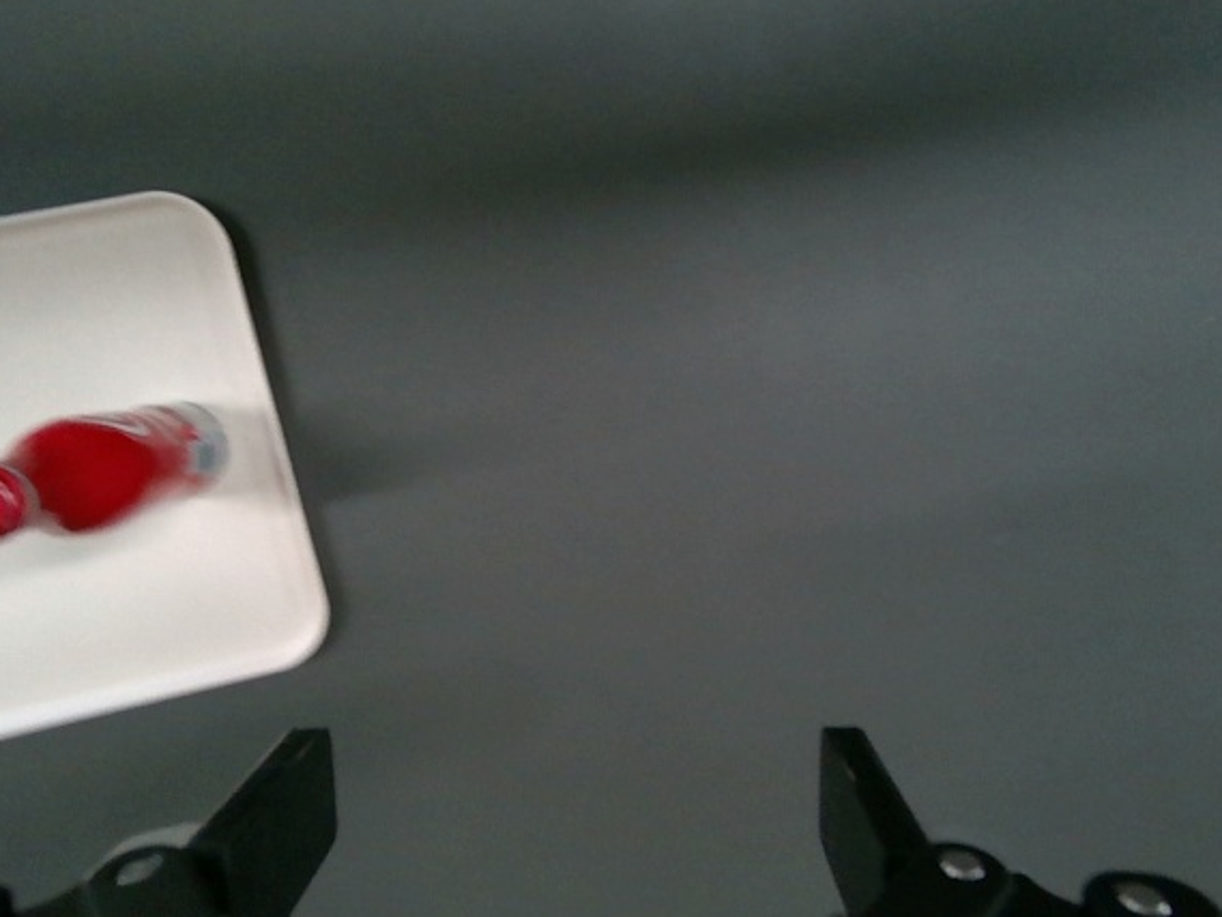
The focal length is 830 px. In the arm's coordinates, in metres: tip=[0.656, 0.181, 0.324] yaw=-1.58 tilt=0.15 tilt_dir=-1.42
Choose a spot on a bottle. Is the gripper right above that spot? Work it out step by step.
Bottle: pixel (82, 469)
Where the gripper would land: (520, 494)
Offset right in the picture ≈ -0.172 m
Offset up in the picture ≈ 0.035 m
Picture right, in the arm's axes = (cos(yaw), sin(yaw)) = (cos(-1.58), sin(-1.58)) = (-0.009, -1.000)
Picture up, in the arm's axes = (-sin(yaw), cos(yaw)) = (1.000, -0.009)
Move = offset right × picture right + offset up × picture up = -0.172 × (-0.009, -1.000) + 0.035 × (1.000, -0.009) = (0.037, 0.172) m
Goal = tip + move = (0.656, 0.181) + (0.037, 0.172) = (0.693, 0.353) m
Distance to move = √(0.037² + 0.172²) = 0.176 m
Lined up (within 0.02 m)? 0.176 ≥ 0.02, so no
